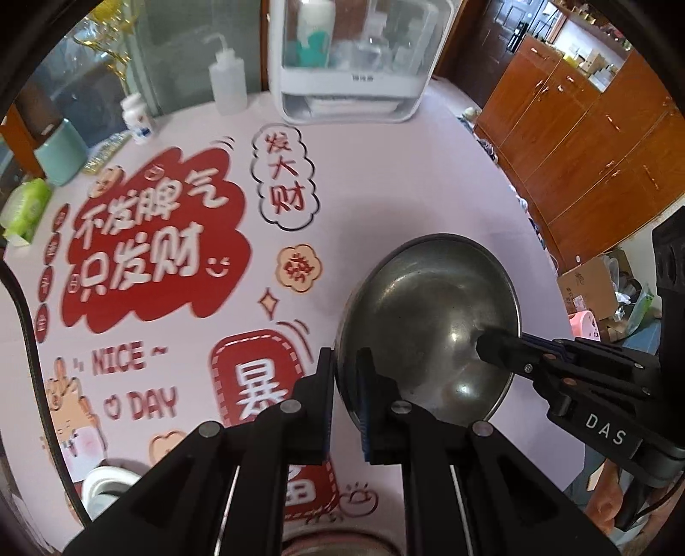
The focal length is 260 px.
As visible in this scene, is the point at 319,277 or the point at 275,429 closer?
the point at 275,429

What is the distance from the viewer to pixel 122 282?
249 mm

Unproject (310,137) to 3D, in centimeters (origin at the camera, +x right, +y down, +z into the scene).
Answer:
(-4.8, -24.3, 36.6)

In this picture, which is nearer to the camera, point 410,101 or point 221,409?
point 221,409

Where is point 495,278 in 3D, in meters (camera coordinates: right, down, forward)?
(0.088, -0.007, 0.132)

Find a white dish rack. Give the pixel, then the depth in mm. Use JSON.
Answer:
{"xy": [351, 99], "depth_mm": 330}

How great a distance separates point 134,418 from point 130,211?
0.281 metres

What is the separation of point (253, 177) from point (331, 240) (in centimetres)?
14.5

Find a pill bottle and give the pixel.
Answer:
(137, 118)

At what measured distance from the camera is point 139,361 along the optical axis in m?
0.224

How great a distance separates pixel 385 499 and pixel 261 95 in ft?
2.203

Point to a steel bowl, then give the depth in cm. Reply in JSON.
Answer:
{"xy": [428, 317], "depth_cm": 14.6}

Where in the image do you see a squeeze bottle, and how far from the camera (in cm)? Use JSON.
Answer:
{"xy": [227, 81], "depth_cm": 30.9}

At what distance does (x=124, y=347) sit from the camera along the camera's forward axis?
0.225m

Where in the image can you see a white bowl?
(107, 488)

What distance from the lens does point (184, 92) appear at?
36.7cm

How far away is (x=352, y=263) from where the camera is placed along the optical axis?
29.9 cm

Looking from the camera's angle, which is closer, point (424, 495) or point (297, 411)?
point (424, 495)

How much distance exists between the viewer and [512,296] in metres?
0.129

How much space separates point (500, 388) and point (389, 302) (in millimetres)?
85

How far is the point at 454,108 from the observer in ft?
5.927

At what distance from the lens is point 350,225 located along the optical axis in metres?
0.316

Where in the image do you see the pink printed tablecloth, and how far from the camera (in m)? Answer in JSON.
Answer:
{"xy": [385, 180], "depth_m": 0.351}
